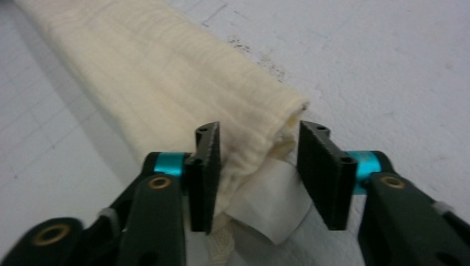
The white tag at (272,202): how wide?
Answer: 2.4 centimetres.
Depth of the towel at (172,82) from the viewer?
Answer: 13.4 centimetres.
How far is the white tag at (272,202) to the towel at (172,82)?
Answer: 8.5 centimetres.
